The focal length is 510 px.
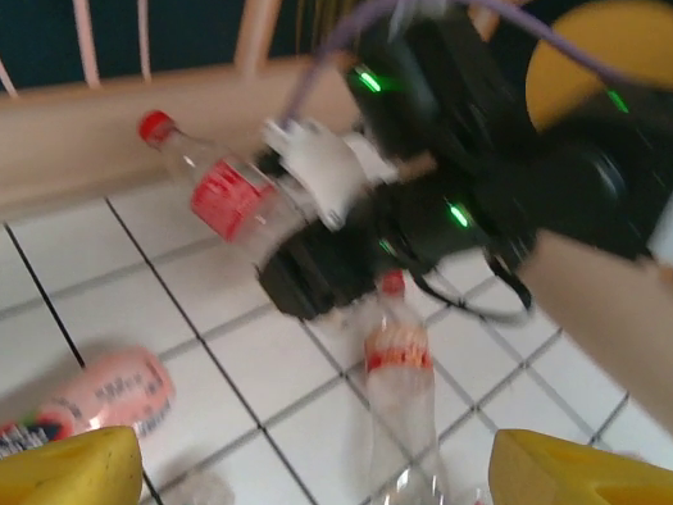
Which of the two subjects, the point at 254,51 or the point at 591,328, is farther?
the point at 591,328

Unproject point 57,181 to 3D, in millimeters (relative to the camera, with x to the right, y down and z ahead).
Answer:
(-296, -76, 521)

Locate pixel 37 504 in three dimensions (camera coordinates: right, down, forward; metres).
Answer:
(-0.038, 0.032, 0.061)

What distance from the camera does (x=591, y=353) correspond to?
27.01 inches

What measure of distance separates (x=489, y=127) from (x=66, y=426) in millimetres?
314

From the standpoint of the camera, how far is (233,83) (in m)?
0.598

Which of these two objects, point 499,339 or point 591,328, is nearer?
point 499,339

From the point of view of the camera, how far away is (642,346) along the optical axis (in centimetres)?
63.7

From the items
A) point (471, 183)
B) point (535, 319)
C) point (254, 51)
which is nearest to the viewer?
point (471, 183)

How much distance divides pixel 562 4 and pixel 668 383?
1.526ft

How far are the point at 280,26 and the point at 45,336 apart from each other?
1.357ft

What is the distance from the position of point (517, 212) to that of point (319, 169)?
0.139 metres

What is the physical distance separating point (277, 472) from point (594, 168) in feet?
1.080

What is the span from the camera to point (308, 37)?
626 mm

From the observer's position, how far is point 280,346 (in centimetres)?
48.6

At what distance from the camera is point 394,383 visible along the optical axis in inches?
17.96

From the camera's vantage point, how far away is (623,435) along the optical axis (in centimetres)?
55.8

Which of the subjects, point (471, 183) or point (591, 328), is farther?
point (591, 328)

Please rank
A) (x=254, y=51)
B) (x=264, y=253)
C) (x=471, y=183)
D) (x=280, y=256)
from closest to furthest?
(x=471, y=183) → (x=280, y=256) → (x=264, y=253) → (x=254, y=51)

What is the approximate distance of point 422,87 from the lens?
0.838 feet

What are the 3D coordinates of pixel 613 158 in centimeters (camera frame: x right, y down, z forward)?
(10.9, -3.7, 20.6)

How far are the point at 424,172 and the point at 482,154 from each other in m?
0.044

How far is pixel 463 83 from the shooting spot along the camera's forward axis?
0.802 ft
